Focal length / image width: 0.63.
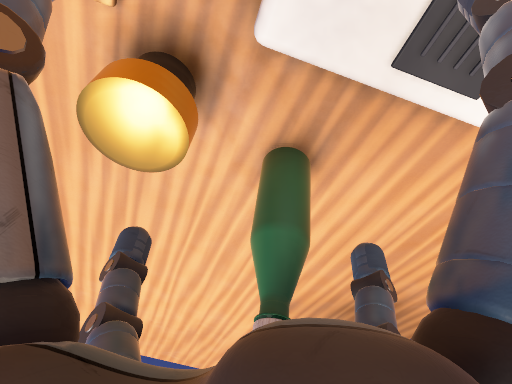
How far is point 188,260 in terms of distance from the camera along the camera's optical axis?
482mm

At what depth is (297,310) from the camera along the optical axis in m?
0.553

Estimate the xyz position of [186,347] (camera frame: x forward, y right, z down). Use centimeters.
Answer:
(74.7, -15.8, 35.2)

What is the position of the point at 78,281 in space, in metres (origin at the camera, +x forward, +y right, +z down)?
(0.573, -0.309, 0.156)

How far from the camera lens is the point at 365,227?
38.4 cm

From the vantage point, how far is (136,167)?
0.257m

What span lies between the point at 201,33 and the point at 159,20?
0.105ft

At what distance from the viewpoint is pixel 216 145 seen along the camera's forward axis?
1.063 ft

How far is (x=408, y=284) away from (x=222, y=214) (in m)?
0.278

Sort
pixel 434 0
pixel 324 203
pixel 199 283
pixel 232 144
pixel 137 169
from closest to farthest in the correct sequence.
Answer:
1. pixel 434 0
2. pixel 137 169
3. pixel 232 144
4. pixel 324 203
5. pixel 199 283

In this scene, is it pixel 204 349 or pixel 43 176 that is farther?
pixel 204 349

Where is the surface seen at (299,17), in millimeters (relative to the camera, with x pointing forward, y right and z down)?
(208, 27, -110)

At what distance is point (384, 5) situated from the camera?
0.197m

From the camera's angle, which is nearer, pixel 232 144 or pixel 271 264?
pixel 271 264

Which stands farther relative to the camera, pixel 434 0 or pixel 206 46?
pixel 206 46

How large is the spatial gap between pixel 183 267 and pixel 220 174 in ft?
0.689

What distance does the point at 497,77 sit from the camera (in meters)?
0.077

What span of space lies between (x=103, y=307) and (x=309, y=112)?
21.5cm

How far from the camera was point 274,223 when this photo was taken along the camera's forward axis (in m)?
0.247

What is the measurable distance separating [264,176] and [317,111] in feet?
0.238

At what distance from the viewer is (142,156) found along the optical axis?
24.8 cm

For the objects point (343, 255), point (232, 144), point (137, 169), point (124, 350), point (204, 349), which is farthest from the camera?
point (204, 349)

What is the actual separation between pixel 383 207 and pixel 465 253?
31.7cm
